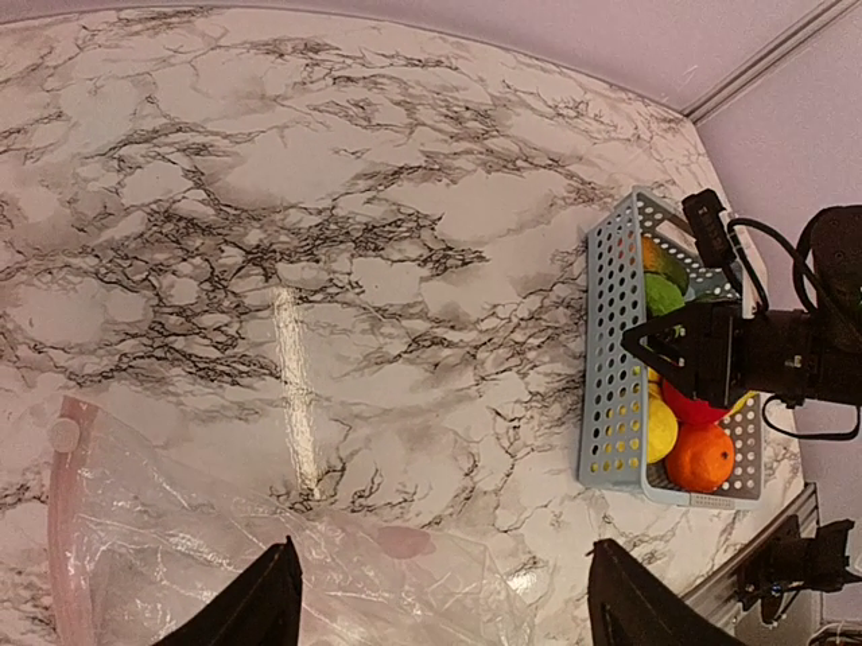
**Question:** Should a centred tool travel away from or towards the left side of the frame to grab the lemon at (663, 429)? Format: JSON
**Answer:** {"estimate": "away from"}

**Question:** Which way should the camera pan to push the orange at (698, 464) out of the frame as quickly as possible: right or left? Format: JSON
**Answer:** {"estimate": "left"}

